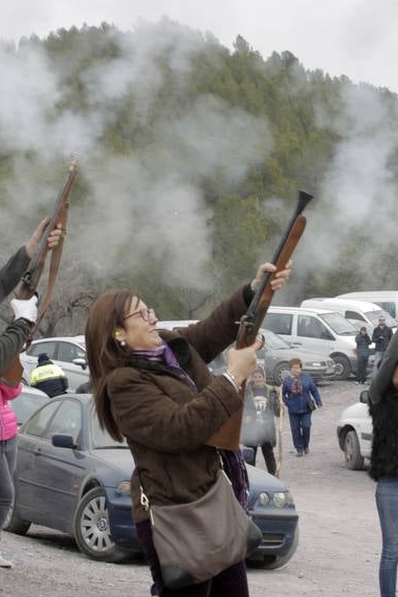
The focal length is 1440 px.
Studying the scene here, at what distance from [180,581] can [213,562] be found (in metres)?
0.13

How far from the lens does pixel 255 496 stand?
12.4 metres

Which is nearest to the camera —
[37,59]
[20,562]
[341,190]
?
[20,562]

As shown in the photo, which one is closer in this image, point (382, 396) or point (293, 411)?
point (382, 396)

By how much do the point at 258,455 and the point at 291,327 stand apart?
12911 millimetres

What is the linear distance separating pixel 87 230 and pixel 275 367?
19.2m

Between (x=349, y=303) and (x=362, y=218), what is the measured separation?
12406mm

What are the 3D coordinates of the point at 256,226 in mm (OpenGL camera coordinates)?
(2108, 2648, -53447)

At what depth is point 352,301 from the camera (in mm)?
41738

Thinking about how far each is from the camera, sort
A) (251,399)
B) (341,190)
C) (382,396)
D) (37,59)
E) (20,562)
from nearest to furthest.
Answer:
(382,396) < (20,562) < (251,399) < (37,59) < (341,190)

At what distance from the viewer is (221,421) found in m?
4.66

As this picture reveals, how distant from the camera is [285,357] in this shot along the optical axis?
33.1m

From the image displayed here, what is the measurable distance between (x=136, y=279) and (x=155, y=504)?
47841 mm

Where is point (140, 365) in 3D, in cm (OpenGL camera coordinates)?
(-20, -23, -488)

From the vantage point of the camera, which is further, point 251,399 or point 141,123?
point 141,123

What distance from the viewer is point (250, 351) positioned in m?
4.85

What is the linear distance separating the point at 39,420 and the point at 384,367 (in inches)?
220

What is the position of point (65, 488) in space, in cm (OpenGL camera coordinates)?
(-117, -167, -1256)

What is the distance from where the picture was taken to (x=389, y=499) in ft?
29.4

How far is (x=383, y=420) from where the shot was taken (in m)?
9.11

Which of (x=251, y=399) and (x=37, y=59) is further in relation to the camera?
(x=37, y=59)

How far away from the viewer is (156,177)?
52538 millimetres

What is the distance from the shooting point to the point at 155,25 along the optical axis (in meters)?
48.5
